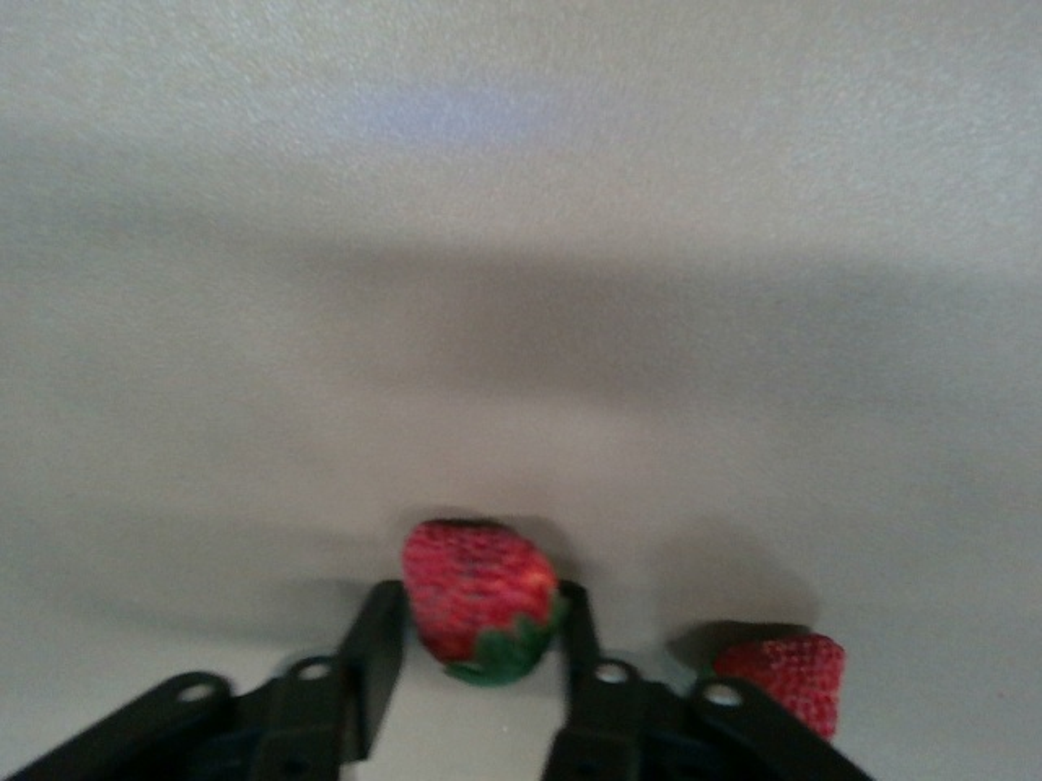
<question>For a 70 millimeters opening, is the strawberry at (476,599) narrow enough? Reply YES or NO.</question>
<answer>YES</answer>
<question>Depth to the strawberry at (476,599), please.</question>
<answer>13.0 centimeters</answer>
